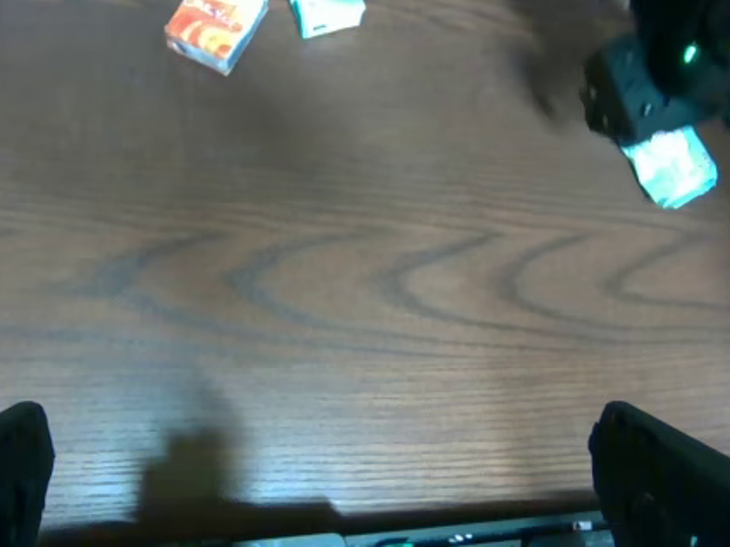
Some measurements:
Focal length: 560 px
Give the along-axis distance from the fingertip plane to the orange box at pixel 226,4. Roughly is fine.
The orange box at pixel 226,4 is 38 cm ahead.
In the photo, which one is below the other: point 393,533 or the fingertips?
In the photo, point 393,533 is below the fingertips.
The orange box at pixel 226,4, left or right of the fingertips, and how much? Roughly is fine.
Around 7 cm left.
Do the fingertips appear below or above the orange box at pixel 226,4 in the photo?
The fingertips appear below the orange box at pixel 226,4 in the photo.
